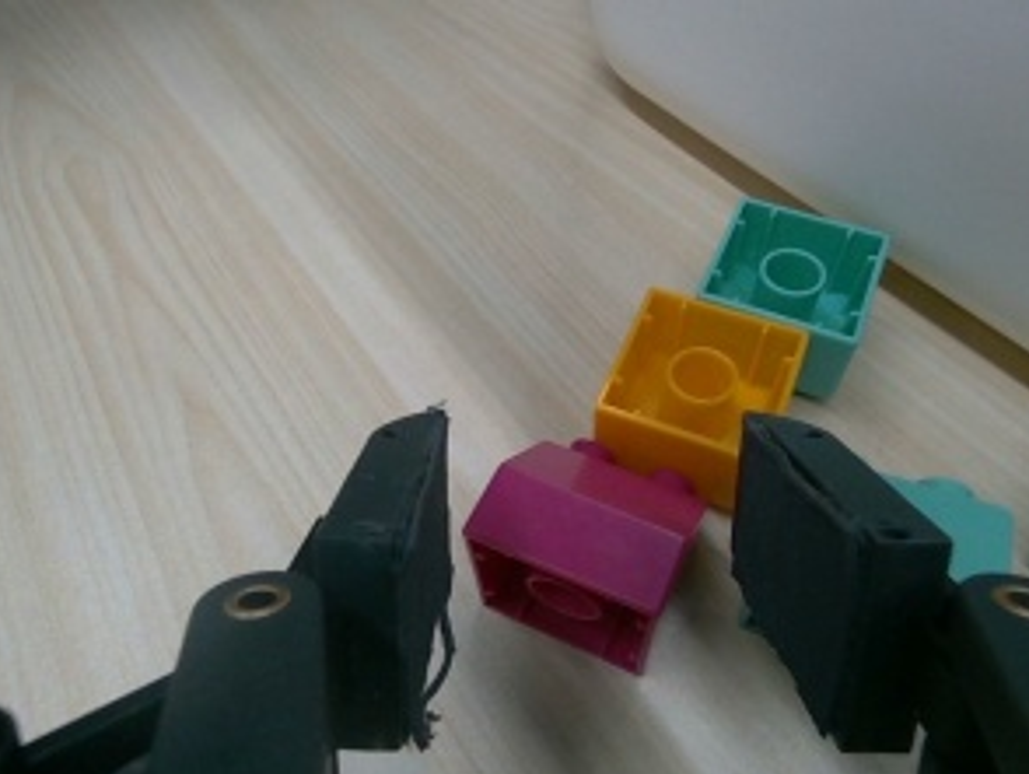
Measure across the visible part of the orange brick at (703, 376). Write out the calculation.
Actual size ≈ 3.4 cm
Opposite edges: (659, 471), (735, 310)
Size in pixels = √((735 - 659)² + (471 - 310)²) = 178 px
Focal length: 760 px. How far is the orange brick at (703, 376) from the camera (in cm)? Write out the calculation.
Depth = focal length · actual size / size in pixels = 760 · 3.4 / 178 = 14.5 cm
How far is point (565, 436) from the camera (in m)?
0.159
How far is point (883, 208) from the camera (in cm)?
16.2
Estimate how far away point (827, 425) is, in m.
0.157
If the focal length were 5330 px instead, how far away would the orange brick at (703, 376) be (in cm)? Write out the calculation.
Depth = focal length · actual size / size in pixels = 5330 · 3.4 / 178 = 101.8 cm
